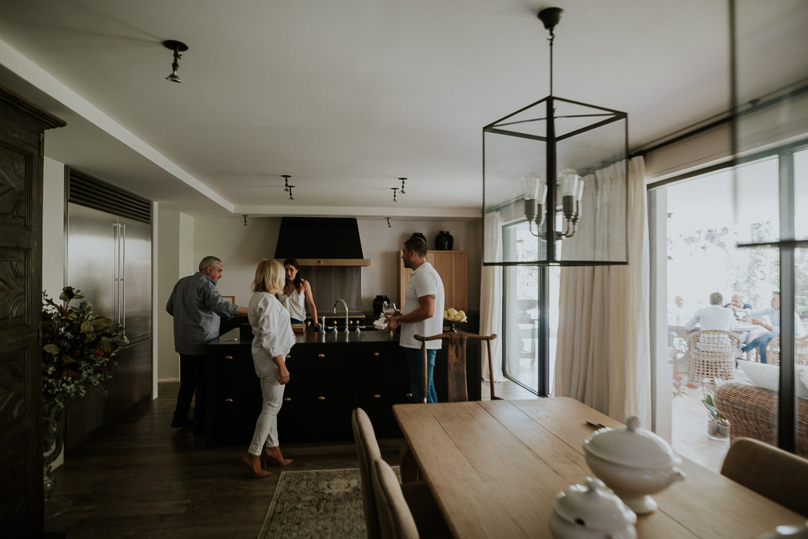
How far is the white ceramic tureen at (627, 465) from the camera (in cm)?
129.4
